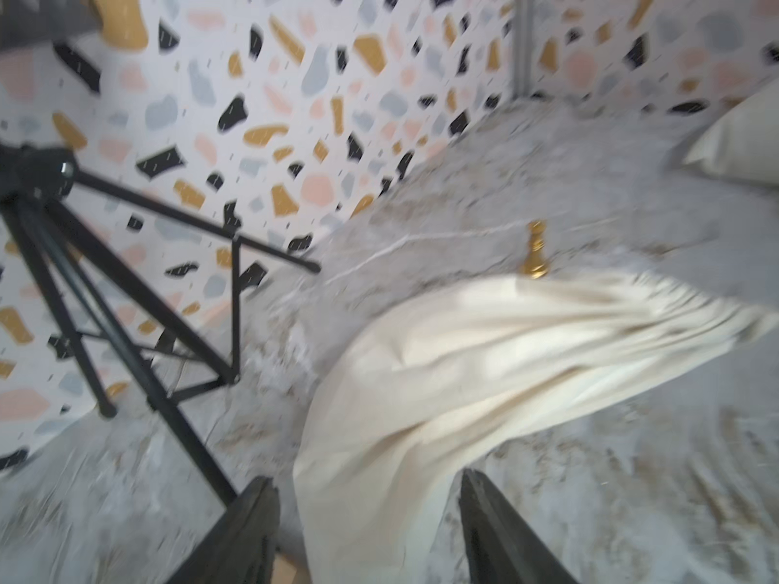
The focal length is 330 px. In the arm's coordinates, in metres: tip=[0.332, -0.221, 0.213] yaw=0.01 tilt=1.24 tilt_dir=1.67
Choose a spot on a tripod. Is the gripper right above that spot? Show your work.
Tripod: pixel (27, 179)
Where the gripper would land: (447, 575)
Error right in the picture ≈ -0.203 m
Error up in the picture ≈ 0.165 m
Picture right, in the arm's axes = (cos(yaw), sin(yaw)) = (cos(0.01), sin(0.01)) = (1.000, 0.010)
Picture up, in the arm's axes = (-sin(yaw), cos(yaw)) = (-0.010, 1.000)
Move = error right × picture right + error up × picture up = -0.203 × (1.000, 0.010) + 0.165 × (-0.010, 1.000) = (-0.205, 0.163) m
Target = tip + move = (0.332, -0.221) + (-0.205, 0.163) = (0.127, -0.058) m
Length of the move = √((-0.205)² + 0.163²) = 0.262 m
Lined up (within 0.02 m)? 0.262 ≥ 0.02, so no
